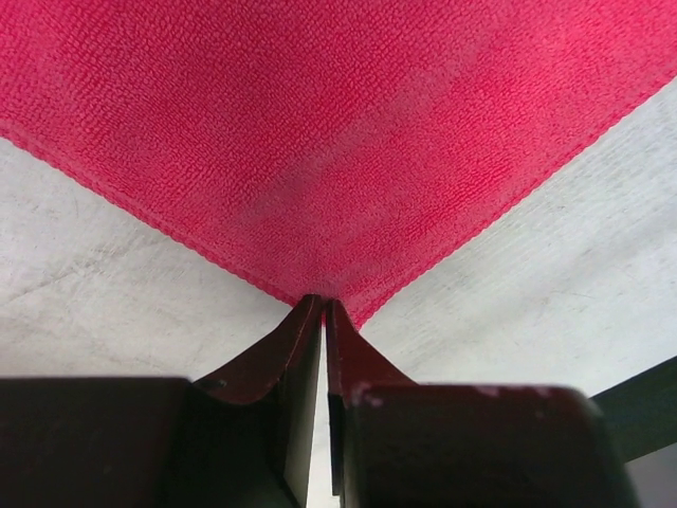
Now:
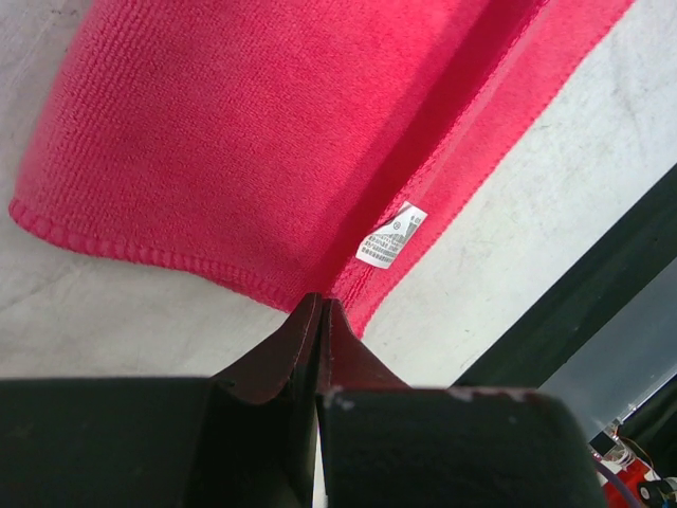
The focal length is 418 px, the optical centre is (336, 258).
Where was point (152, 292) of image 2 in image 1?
[159, 299]
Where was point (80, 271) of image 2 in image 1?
[84, 272]
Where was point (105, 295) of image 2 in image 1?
[111, 296]
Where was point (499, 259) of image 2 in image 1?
[600, 314]
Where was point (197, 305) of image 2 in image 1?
[207, 316]
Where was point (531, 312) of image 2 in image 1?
[640, 377]
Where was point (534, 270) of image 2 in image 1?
[653, 332]
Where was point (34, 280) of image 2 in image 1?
[41, 275]
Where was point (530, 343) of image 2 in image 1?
[634, 408]
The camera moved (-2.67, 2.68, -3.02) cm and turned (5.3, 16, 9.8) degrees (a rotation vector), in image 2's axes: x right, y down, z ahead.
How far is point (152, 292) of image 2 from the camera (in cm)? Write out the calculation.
Match in image 1: (159, 299)
Lens distortion: small
Without the rotation = (159, 299) rotated by (-5.3, -16, -9.8) degrees = (9, 397)
Shift in x = 9 − 152 = -143 px
Pixels from centre = 9 − 336 = -327 px
Depth = (focal length × move right − pixels from centre × move ahead) / shift = (418 × (-2.67) − (-327) × (-3.02)) / (-143) = (-1116.06 − 987.54) / (-143) = -2103.6 / (-143) = 14.7 cm
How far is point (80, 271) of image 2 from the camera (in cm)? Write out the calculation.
Match in image 1: (84, 272)
Lens distortion: small
Without the rotation = (84, 272) rotated by (-5.3, -16, -9.8) degrees = (-106, 386)
Shift in x = -106 − 80 = -186 px
Pixels from centre = -106 − 336 = -442 px
Depth = (focal length × move right − pixels from centre × move ahead) / shift = (418 × (-2.67) − (-442) × (-3.02)) / (-186) = (-1116.06 − 1334.84) / (-186) = -2450.9 / (-186) = 13.2 cm
